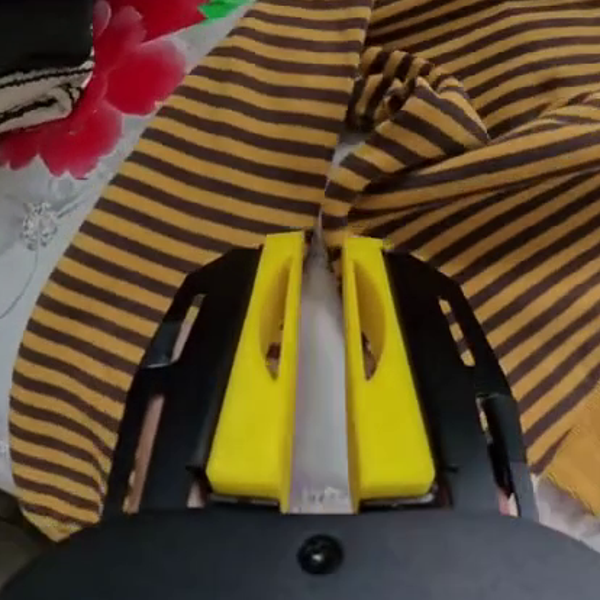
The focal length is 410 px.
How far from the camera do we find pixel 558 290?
0.186 metres

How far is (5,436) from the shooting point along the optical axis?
0.707ft

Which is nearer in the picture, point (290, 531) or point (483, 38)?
point (290, 531)

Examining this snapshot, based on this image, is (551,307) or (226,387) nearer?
(226,387)

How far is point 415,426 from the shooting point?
0.073 meters

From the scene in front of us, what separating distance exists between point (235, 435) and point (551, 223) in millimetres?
188

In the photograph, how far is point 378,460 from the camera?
0.069 m

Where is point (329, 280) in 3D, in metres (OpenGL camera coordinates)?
(0.015, 0.010, -0.201)

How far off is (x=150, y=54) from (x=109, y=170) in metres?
0.082

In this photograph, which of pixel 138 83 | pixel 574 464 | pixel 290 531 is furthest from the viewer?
pixel 138 83

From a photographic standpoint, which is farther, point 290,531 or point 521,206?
point 521,206

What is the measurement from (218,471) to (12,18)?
25.3 cm

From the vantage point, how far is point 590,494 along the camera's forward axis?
0.169m

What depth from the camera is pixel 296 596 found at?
0.155 feet

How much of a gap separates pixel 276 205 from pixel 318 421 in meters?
0.108

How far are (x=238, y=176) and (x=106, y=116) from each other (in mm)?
108

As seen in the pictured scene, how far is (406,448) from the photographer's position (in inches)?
2.74

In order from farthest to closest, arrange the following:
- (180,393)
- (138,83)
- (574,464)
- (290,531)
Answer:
1. (138,83)
2. (574,464)
3. (180,393)
4. (290,531)

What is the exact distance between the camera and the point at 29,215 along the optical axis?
0.228m

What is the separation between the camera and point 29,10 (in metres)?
0.162

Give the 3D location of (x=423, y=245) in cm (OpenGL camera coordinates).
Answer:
(6.2, 2.6, -19.6)

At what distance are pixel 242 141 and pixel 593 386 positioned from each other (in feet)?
0.730

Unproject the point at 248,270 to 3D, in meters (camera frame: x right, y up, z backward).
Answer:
(-0.014, 0.008, -0.107)
